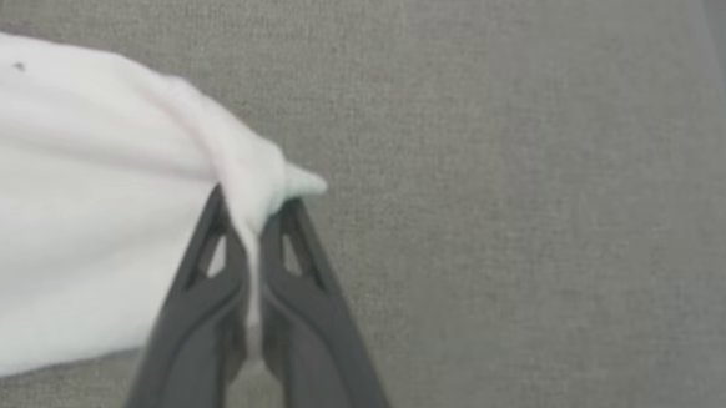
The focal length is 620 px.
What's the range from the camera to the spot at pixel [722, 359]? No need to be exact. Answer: 28 centimeters
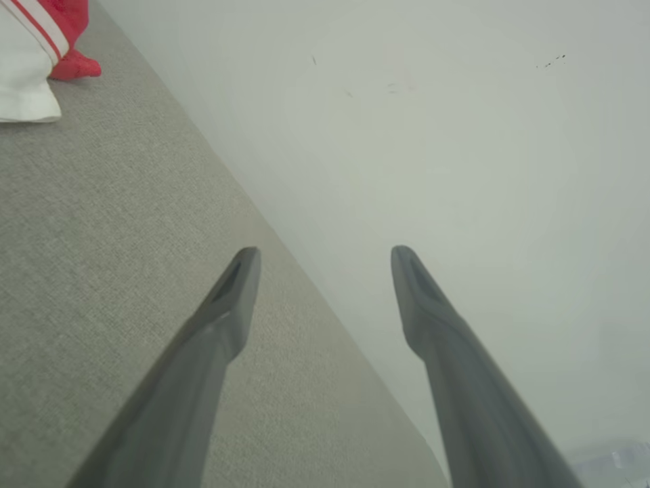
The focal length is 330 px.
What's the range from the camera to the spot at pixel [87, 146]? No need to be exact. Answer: 24 centimeters
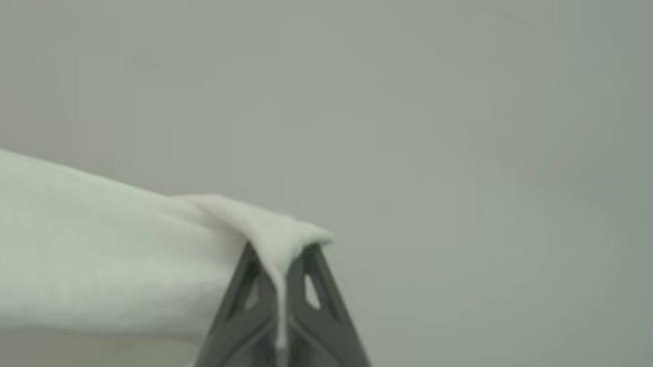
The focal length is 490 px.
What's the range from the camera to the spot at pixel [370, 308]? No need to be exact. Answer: 41 centimeters
